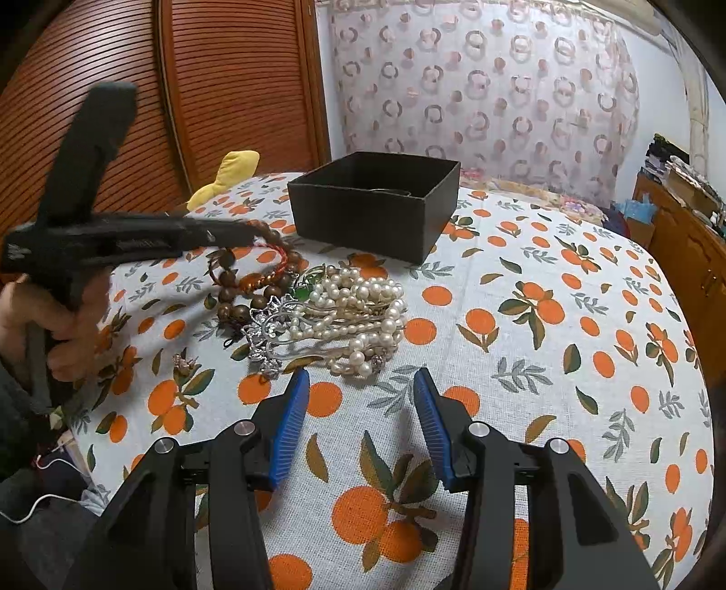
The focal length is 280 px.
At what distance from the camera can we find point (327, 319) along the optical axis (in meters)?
0.17

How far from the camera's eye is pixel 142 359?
6.50 inches

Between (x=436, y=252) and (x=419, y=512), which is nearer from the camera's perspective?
(x=419, y=512)

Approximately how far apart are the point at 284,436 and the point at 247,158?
699 millimetres

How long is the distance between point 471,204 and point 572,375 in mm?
237

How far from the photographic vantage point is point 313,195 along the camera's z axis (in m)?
0.22

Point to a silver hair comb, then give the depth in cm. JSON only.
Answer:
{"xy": [272, 327], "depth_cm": 17.1}

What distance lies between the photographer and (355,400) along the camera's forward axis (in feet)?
0.46

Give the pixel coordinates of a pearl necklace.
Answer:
[358, 309]

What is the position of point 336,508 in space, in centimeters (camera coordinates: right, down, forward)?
(-1.1, 8.8, 9.9)

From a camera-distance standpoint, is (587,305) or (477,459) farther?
(587,305)

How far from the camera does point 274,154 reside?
3.362ft

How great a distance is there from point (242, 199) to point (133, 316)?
0.819 feet

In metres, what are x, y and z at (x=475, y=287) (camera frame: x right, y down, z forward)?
(0.084, -0.014, 0.195)

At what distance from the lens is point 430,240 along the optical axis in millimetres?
221

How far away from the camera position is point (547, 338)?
15.4cm

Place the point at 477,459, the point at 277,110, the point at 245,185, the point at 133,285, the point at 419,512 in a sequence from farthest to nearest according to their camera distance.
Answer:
the point at 277,110, the point at 245,185, the point at 133,285, the point at 419,512, the point at 477,459

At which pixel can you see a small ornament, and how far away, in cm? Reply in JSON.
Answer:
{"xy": [183, 363], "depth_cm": 15.3}

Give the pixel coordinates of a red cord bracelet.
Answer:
(272, 263)

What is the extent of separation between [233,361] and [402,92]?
2.19 metres

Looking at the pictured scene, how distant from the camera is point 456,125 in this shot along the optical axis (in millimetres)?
1612
